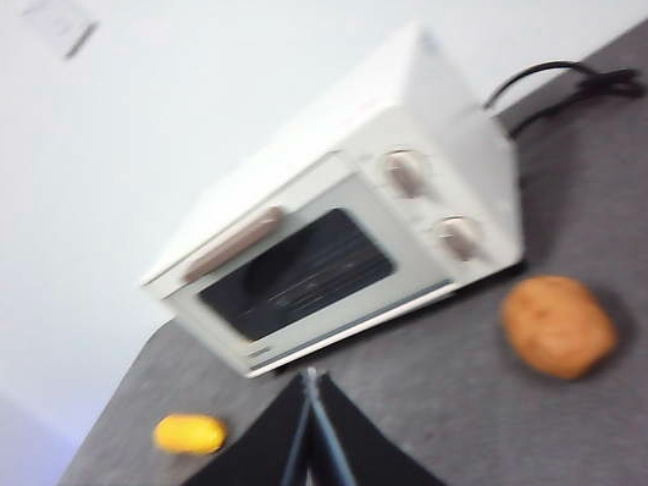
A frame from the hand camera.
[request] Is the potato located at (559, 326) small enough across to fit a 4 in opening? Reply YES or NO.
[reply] YES
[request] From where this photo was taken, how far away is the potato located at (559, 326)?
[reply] 14.4 in
